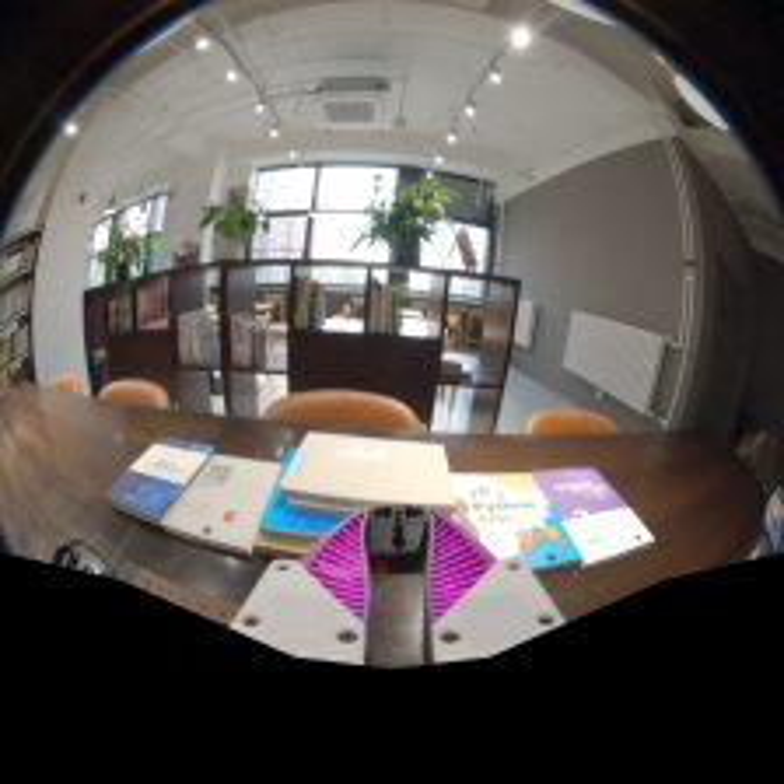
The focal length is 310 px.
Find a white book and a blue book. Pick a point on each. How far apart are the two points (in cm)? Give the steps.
White book: pixel (327, 470), depth ≈ 42.4 cm
Blue book: pixel (152, 484), depth ≈ 38.8 cm
Offset in the image plane ≈ 33.0 cm
Depth offset = 42.4 - 38.8 = 3.6 cm
Straight-line distance = sqrt(offset in the image plane^2 + depth offset^2) = sqrt(33.0^2 + 3.6^2) = 33.2 cm
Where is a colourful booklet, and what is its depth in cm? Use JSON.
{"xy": [509, 516], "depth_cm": 46.1}
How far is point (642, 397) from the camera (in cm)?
204.1
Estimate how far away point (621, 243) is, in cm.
222.8
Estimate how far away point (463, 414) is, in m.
3.139
